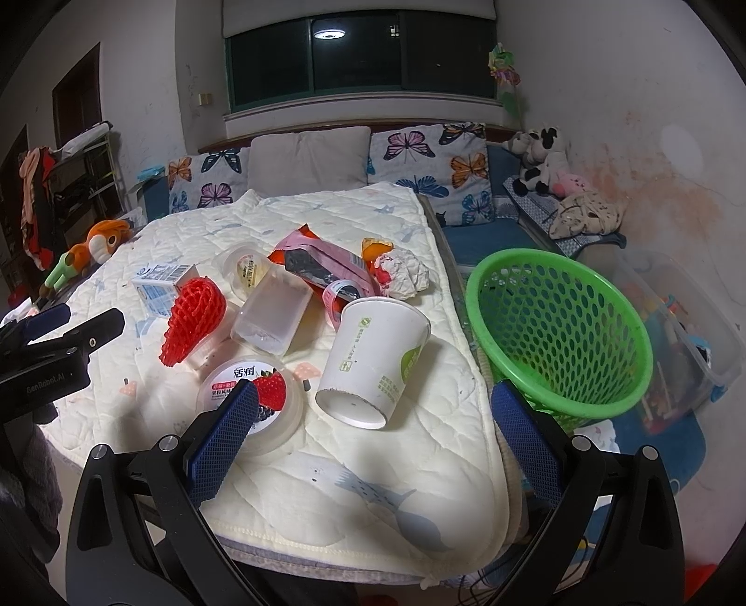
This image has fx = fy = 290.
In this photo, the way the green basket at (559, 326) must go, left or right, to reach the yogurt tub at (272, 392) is left.
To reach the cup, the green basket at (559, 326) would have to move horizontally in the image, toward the left.
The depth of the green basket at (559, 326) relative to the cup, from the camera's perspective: farther.
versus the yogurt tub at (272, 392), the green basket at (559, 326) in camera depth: farther
